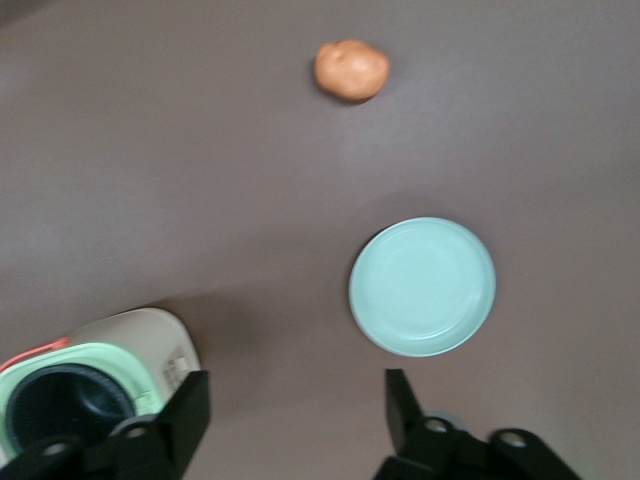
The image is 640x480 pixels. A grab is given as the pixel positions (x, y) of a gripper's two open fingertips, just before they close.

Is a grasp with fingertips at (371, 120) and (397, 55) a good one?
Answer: No

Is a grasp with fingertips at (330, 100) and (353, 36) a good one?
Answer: Yes

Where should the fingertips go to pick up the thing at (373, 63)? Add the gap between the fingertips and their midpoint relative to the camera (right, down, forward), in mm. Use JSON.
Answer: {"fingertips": [[337, 104], [363, 39]], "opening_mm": 87, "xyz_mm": [33, -215, 490]}

